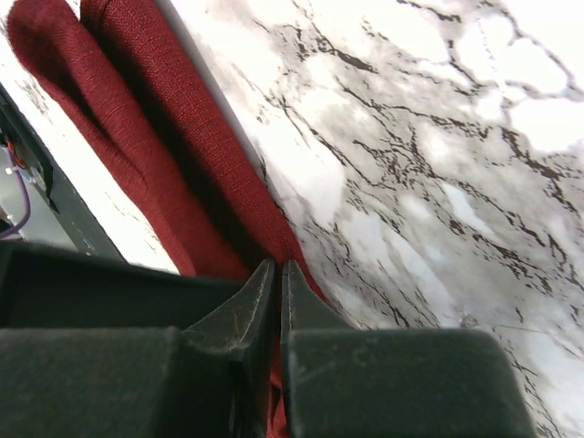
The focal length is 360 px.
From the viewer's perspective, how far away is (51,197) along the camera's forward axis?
0.43 m

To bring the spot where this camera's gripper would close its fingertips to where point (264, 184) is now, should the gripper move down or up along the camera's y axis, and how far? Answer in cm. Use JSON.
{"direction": "up", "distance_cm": 3.5}

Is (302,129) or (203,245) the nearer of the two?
(302,129)

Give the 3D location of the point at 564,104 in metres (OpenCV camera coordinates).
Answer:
(0.056, -0.024, 0.073)

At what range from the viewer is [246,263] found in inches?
6.45

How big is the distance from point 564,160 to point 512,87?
0.064 feet

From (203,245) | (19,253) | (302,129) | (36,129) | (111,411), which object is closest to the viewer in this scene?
(111,411)

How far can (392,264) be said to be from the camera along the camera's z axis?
122 millimetres

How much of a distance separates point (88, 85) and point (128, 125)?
2.4 cm

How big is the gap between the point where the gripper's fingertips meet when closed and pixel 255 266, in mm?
17

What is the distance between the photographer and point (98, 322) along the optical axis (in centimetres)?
10.5

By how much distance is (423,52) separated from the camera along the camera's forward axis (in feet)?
0.28

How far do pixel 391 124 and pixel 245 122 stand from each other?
0.06 metres

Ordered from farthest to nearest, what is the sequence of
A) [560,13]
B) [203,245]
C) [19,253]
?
1. [203,245]
2. [19,253]
3. [560,13]

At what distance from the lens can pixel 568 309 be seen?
9.0 centimetres

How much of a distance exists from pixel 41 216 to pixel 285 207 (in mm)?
535

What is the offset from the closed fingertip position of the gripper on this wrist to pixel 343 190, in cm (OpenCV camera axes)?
(2.3, -3.0, -2.7)

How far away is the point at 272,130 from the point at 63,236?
0.47 m

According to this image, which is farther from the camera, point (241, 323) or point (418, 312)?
point (418, 312)

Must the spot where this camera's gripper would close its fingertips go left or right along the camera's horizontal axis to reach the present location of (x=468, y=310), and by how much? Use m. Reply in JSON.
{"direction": "right", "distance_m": 0.060}

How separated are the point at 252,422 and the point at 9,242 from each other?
0.07m

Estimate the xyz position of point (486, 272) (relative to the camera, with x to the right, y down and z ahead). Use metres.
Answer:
(0.054, 0.015, 0.100)

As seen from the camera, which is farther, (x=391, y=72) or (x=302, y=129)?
(x=302, y=129)

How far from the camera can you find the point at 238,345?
6.6cm

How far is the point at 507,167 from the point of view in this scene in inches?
3.35

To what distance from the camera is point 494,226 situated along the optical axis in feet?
0.31

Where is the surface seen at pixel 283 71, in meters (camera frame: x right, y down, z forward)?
(-0.004, -0.049, 0.117)
